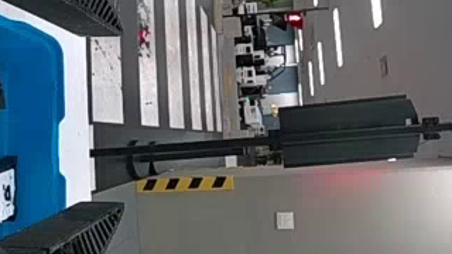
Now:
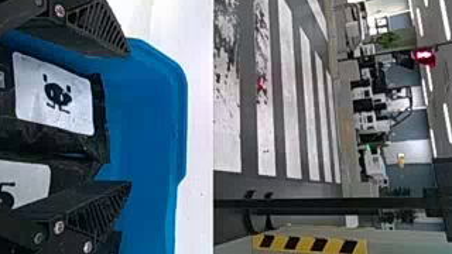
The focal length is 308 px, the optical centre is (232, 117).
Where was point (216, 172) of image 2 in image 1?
[98, 124]
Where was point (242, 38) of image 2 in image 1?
out of view
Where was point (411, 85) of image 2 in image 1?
[286, 44]
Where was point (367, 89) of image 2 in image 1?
[249, 45]
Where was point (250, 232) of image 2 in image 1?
[134, 178]
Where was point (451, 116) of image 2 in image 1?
[313, 73]
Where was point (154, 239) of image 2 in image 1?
[42, 159]
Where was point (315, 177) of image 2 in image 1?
[198, 126]
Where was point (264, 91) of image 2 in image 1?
[147, 44]
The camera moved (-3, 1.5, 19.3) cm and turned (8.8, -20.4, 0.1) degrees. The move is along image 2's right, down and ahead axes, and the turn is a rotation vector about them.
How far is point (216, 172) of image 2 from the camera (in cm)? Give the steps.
In image 1: (98, 124)
Lens distortion: small
Without the rotation = (98, 124) rotated by (-8.8, 20.4, -0.1) degrees = (214, 170)
Disparity in x = 214 − 216 = -2 px, too small to triangulate
Depth by eye ≈ 196.6 cm
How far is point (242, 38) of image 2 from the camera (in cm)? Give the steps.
In image 1: out of view, so can't triangulate
Depth by eye ≈ 259.8 cm
